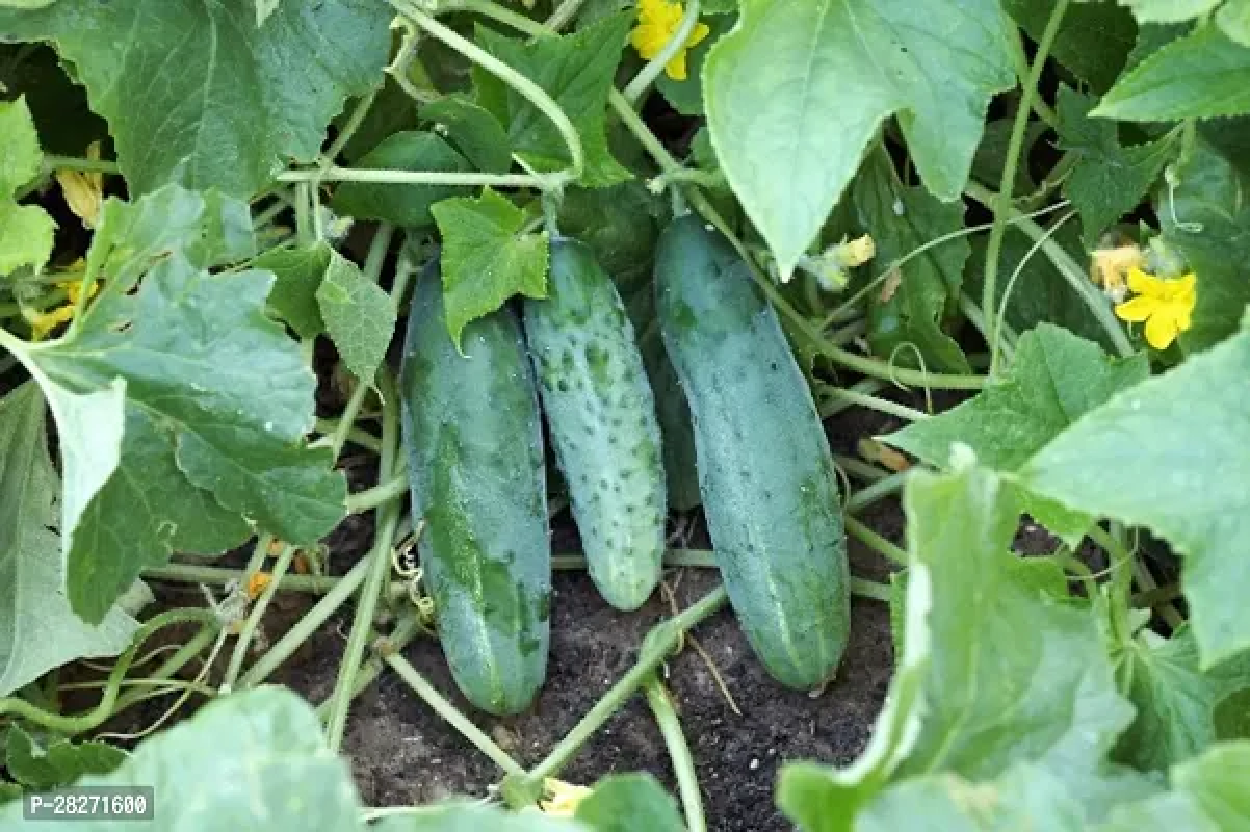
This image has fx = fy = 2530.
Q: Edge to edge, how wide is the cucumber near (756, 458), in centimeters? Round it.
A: 4
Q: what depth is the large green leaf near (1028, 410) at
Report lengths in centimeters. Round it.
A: 78
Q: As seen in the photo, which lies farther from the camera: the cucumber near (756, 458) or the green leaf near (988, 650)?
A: cucumber
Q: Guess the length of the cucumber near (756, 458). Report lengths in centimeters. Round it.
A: 17
